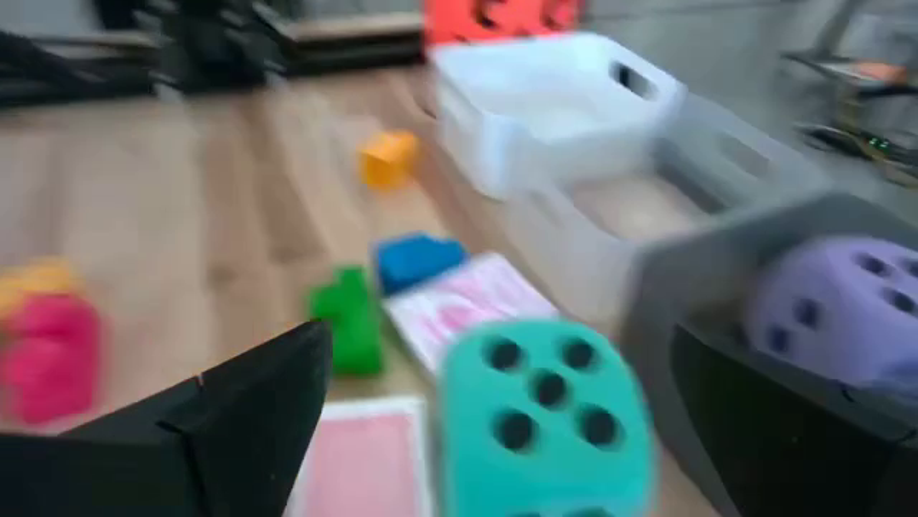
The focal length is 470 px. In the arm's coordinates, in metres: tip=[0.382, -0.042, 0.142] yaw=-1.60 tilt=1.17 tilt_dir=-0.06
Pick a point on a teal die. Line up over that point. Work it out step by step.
Teal die: at (547, 425)
Spot straight below the gripper: (473, 482)
Offset right in the image ≈ 0.027 m
Offset up in the image ≈ 0.018 m
Image right, in the arm's axes = (cos(yaw), sin(yaw)) = (cos(-1.60), sin(-1.60)) = (-0.029, -1.000)
Image up, in the arm's axes = (-sin(yaw), cos(yaw)) = (1.000, -0.029)
Move = offset right × image right + offset up × image up = 0.027 × (-0.029, -1.000) + 0.018 × (1.000, -0.029) = (0.017, -0.028) m
Target = tip + move = (0.382, -0.042) + (0.017, -0.028) = (0.399, -0.070) m
Length of the move = √(0.017² + (-0.028)²) = 0.033 m
Lined up before moving (within 0.02 m)? 0.033 ≥ 0.02, so no
